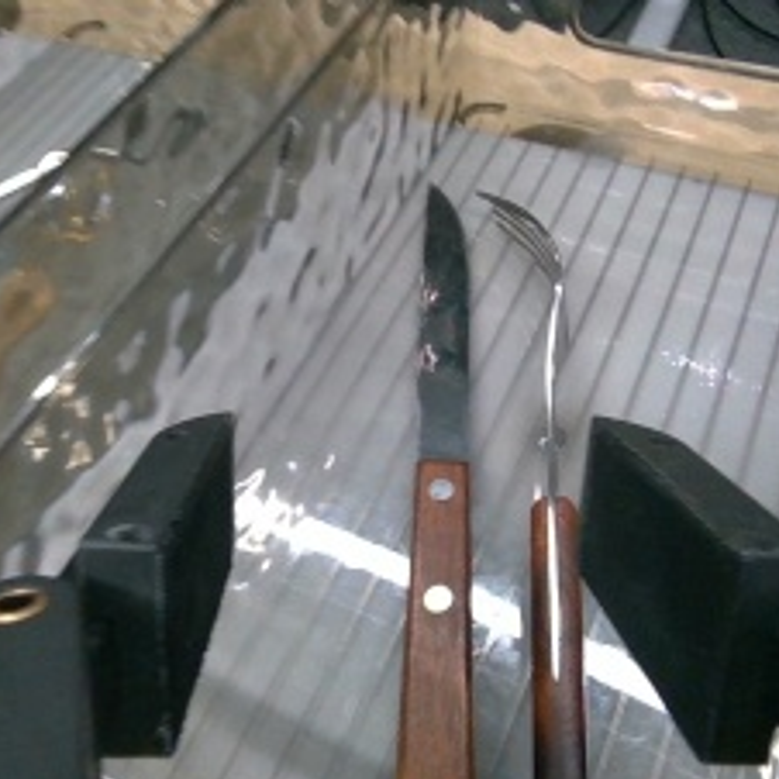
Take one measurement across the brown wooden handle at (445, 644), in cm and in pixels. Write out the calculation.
Physical size ≈ 1.3 cm
Edges: (408, 644), (470, 644)
Size in the image = 470 − 408 = 62 px
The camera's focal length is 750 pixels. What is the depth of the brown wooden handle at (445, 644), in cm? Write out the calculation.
Depth = focal length × physical size ÷ size in the image = 750 × 1.3 ÷ 62 = 15.7 cm
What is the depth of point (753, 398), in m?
0.198
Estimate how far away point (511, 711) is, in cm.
16.4
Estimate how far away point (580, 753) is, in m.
0.145
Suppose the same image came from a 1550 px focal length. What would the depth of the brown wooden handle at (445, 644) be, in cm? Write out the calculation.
Depth = focal length × physical size ÷ size in the image = 1550 × 1.3 ÷ 62 = 32.5 cm
